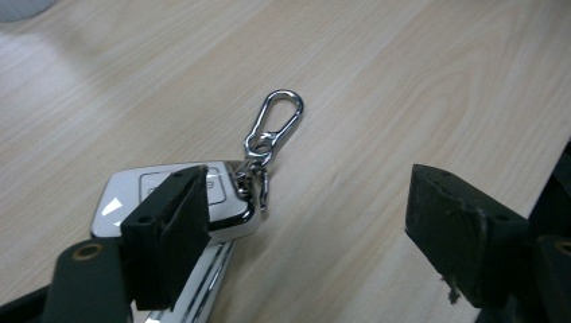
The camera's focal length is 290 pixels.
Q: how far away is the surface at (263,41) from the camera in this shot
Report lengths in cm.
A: 18.2cm
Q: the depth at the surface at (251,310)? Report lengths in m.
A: 0.118m
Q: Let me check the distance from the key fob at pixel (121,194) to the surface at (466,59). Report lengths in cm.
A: 20.1cm
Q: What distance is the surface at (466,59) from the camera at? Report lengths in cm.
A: 17.6cm
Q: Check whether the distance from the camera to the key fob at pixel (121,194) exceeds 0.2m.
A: no
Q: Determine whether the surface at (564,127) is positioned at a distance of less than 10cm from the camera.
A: no
